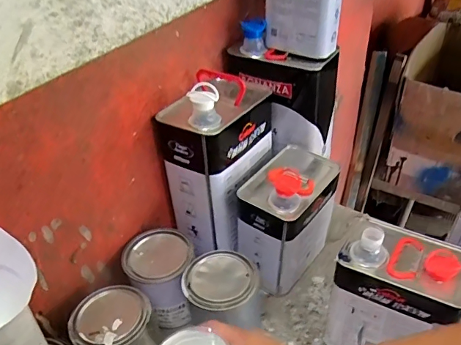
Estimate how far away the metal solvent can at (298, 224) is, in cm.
73.3
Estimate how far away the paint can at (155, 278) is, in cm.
68.6
